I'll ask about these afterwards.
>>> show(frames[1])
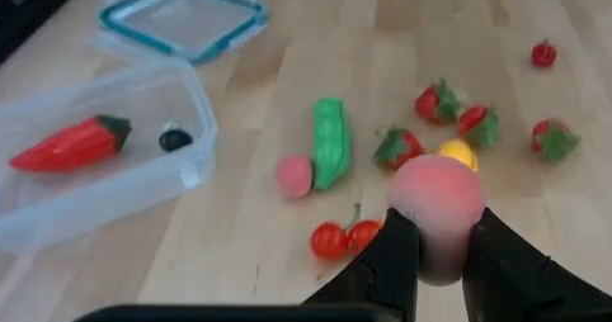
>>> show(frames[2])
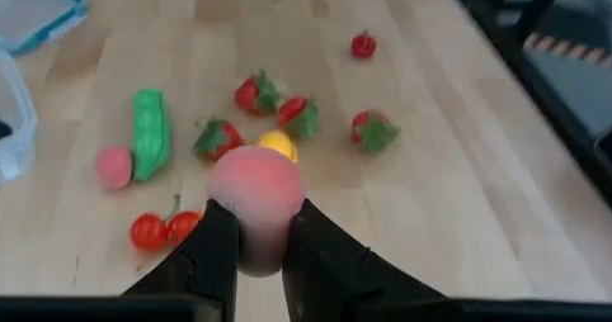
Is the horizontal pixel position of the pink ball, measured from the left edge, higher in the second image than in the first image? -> no
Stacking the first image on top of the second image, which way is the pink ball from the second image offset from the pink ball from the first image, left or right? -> left
